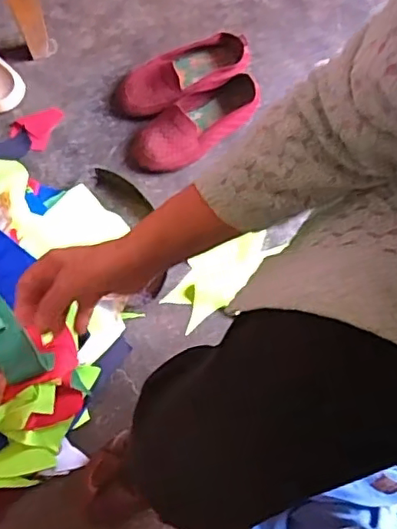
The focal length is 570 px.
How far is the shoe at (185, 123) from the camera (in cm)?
91.0
